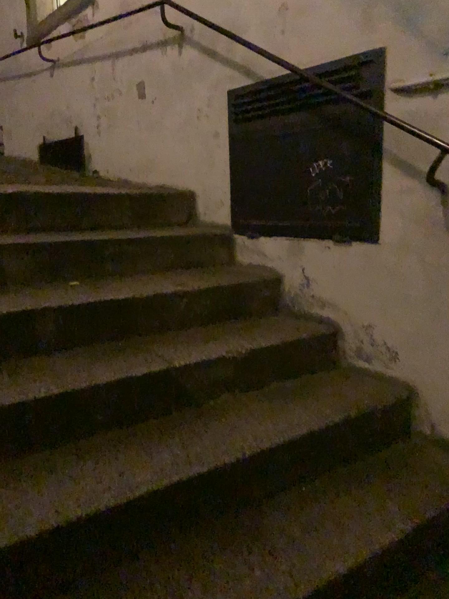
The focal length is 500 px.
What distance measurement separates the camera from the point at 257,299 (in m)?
2.07

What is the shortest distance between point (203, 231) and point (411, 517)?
1.39 meters

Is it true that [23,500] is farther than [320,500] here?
No

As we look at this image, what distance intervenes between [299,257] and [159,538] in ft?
3.83

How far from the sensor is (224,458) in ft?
4.26

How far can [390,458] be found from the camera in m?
1.58

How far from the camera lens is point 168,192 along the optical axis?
2377mm

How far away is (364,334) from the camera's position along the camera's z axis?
70.7 inches

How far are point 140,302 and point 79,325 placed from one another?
0.23 m

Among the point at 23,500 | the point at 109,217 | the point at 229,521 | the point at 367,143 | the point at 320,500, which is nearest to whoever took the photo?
the point at 23,500

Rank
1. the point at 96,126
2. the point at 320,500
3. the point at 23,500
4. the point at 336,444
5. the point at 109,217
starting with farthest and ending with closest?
the point at 96,126 > the point at 109,217 > the point at 336,444 > the point at 320,500 > the point at 23,500

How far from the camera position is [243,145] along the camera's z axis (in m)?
2.13

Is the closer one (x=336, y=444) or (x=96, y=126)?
(x=336, y=444)

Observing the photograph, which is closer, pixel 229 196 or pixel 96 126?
pixel 229 196

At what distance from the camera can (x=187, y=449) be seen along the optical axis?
4.29 feet

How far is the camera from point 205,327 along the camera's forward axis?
1.88 metres

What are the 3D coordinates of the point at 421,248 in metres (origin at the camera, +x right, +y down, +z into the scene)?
(0.62, -0.14, 1.57)

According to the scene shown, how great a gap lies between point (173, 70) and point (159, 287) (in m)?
1.25

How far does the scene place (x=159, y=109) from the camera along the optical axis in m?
2.60

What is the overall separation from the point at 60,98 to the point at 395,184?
273 centimetres

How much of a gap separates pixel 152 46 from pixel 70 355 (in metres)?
1.79

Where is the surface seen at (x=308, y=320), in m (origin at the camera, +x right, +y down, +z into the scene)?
(0.34, 0.11, 1.98)

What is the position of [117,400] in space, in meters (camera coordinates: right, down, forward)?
(-0.31, 0.31, 1.43)
